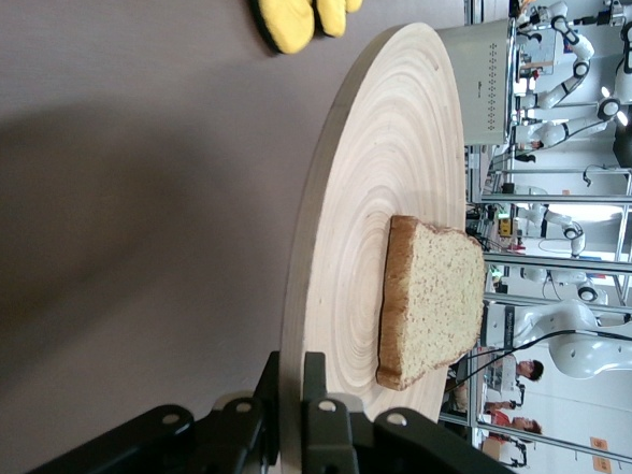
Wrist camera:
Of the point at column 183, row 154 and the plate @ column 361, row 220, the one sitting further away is the point at column 183, row 154.
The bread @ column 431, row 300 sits 304 millimeters from the camera.
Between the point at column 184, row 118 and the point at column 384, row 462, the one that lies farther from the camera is the point at column 184, row 118.
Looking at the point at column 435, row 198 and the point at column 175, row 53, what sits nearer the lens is the point at column 175, row 53.
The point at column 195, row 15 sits 288 millimeters from the camera.
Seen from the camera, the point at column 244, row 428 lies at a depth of 108 millimeters.
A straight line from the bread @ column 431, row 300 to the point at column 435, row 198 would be 81 millimeters long.
